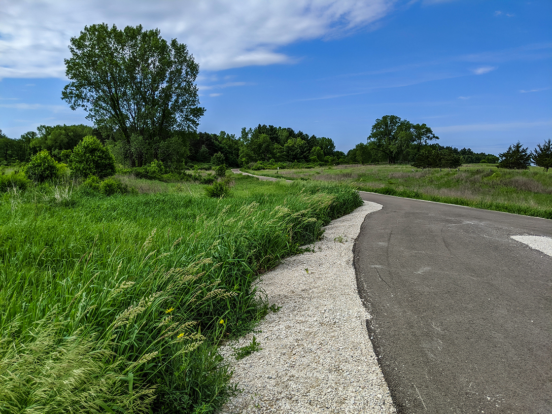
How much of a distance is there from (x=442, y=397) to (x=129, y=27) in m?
36.0

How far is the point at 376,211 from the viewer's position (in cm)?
1283

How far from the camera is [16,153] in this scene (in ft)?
243

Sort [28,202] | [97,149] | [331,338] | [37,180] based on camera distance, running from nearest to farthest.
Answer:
[331,338], [28,202], [37,180], [97,149]

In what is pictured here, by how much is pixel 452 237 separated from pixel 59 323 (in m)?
8.60

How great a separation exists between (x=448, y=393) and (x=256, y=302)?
2.40 metres

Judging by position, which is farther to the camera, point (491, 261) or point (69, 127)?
point (69, 127)

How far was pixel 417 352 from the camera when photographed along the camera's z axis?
3234mm

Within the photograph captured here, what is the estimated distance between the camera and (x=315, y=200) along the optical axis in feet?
32.2

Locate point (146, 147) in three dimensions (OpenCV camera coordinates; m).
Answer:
(-12.60, -5.76, 29.42)

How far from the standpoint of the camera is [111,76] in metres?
28.4

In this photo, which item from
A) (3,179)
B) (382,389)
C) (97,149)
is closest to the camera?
(382,389)

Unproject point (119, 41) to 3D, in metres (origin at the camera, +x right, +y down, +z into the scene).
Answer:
(-14.92, -15.72, 28.83)

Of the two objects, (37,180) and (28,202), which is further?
(37,180)

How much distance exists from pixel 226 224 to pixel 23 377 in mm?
4075

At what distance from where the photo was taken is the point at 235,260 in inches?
169

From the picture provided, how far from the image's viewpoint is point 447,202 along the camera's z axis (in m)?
16.8

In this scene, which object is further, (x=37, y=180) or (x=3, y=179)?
(x=37, y=180)

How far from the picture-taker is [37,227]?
543cm

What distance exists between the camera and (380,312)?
4098 mm

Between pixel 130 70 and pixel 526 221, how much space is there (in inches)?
1251

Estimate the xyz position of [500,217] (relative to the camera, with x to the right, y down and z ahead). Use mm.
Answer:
(8463, 380, 11406)

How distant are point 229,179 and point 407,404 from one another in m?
22.0
